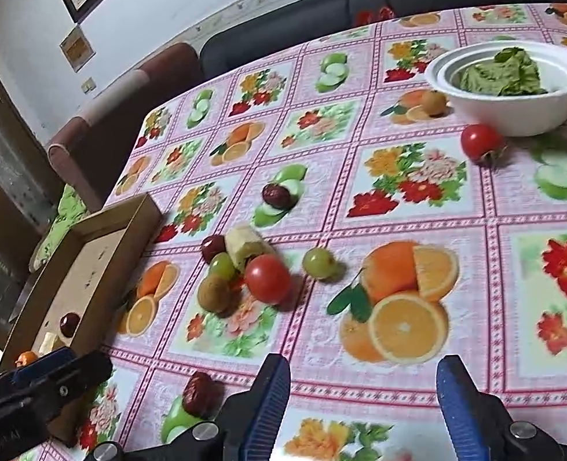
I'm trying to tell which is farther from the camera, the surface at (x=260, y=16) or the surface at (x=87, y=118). the surface at (x=260, y=16)
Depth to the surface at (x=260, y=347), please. about 8.9 inches
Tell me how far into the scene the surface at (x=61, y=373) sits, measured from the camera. about 6.0 inches
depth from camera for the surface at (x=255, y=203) about 14.0 inches
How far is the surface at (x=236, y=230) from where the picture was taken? about 11.1 inches
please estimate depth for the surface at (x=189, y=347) about 10.2 inches
